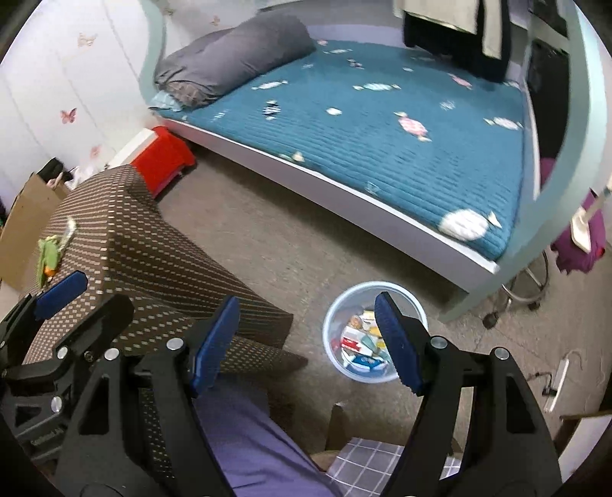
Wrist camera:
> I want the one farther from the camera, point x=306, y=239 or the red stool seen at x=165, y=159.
The red stool seen at x=165, y=159.
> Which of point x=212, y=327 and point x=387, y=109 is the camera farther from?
Point x=387, y=109.
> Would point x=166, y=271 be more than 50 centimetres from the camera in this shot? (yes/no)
No.
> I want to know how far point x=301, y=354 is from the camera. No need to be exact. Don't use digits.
Seventy-four centimetres.
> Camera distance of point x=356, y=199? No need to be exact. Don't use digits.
Fifty-four centimetres.
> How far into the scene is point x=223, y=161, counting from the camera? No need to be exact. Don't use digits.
One hundred thirty-eight centimetres.
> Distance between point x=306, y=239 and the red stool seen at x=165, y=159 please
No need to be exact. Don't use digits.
One hundred two centimetres.
